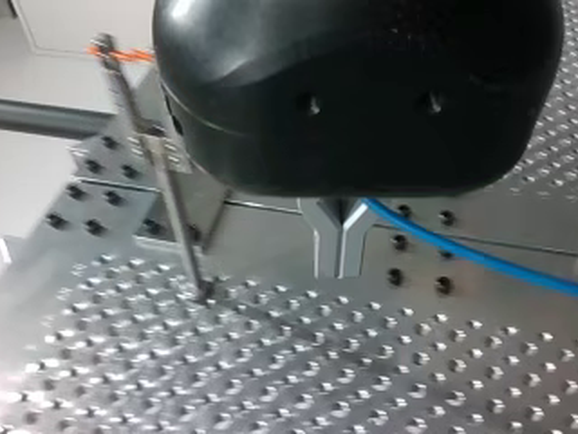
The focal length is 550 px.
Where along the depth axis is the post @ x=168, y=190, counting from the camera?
Roughly 28.3 cm.
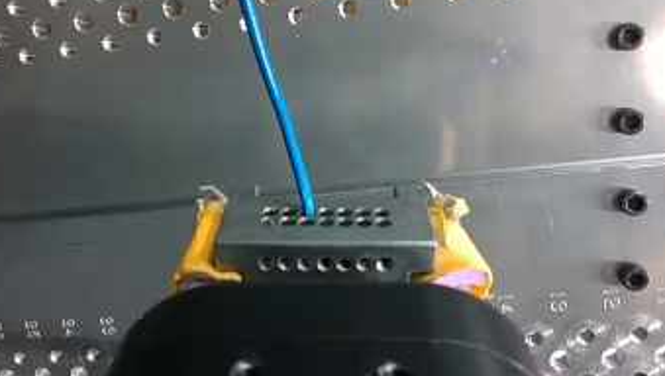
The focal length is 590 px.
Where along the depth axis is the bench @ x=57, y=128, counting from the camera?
Roughly 25.6 cm.
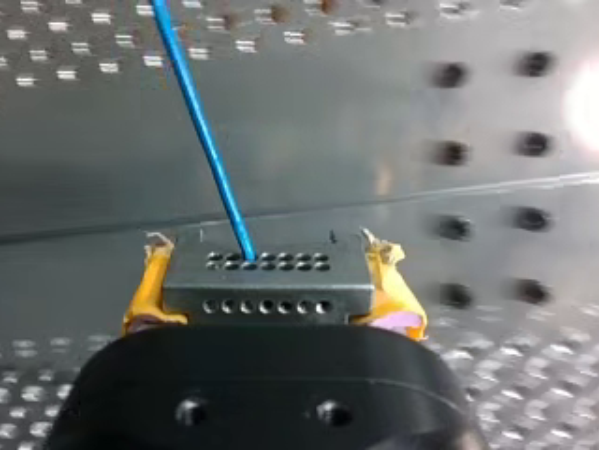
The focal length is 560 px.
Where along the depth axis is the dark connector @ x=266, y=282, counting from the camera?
Roughly 11.2 cm.
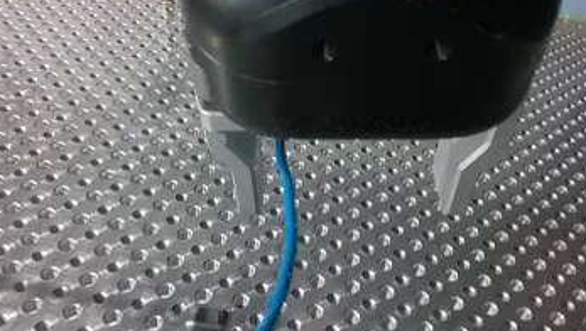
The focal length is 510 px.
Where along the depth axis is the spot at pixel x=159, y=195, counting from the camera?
Roughly 32.7 cm.
